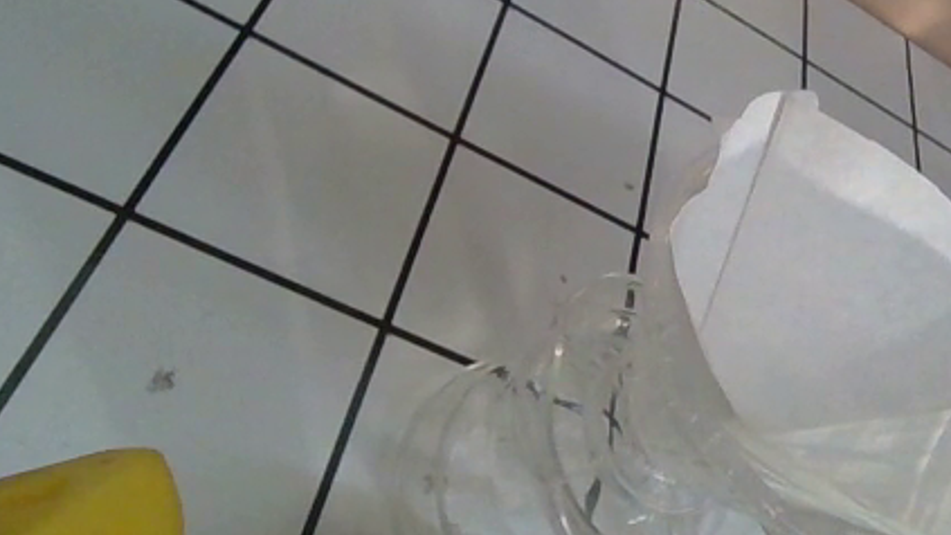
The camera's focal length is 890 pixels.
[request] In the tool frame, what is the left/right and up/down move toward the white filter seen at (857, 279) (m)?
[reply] right 0.063 and down 0.054
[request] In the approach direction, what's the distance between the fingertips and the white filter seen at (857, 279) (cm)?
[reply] 12.4
